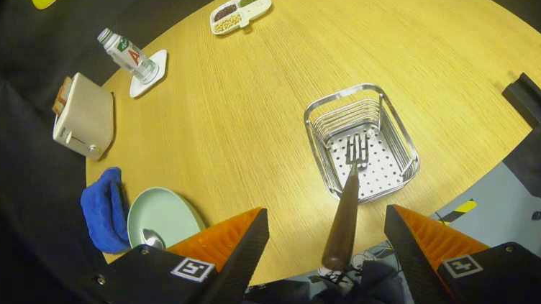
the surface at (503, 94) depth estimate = 0.187 meters.
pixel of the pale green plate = (168, 212)
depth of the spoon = 0.348 meters.
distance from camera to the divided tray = 0.481 meters.
